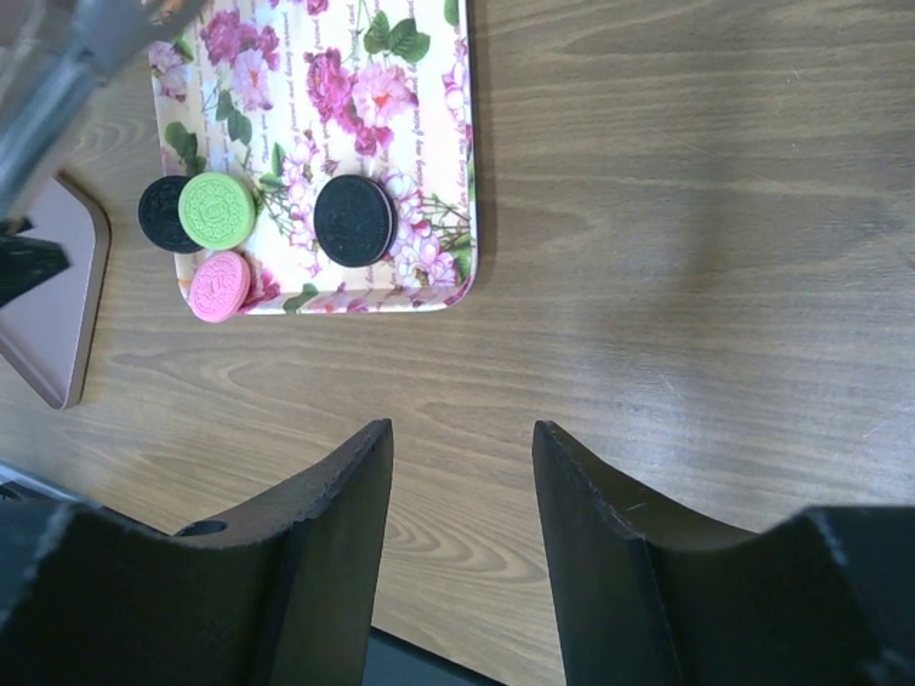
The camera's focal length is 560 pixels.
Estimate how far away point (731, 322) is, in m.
0.219
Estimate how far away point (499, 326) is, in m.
0.268
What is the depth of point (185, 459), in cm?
40.8
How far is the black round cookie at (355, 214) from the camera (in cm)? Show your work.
Real span ≈ 4.5 cm
Edge pixels: (355, 176), (355, 267)
Apparent span = 267 − 176 = 91 px
Depth = focal length × real span / apparent span = 560 × 4.5 / 91 = 27.7 cm
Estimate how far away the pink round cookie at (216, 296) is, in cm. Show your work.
Real span ≈ 4.4 cm
Edge pixels: (208, 322), (231, 251)
Apparent span = √((231 − 208)² + (322 − 251)²) = 75 px
Depth = focal length × real span / apparent span = 560 × 4.4 / 75 = 32.9 cm
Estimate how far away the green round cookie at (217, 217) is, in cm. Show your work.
Real span ≈ 4.3 cm
Edge pixels: (217, 173), (217, 249)
Apparent span = 249 − 173 = 76 px
Depth = focal length × real span / apparent span = 560 × 4.3 / 76 = 31.7 cm
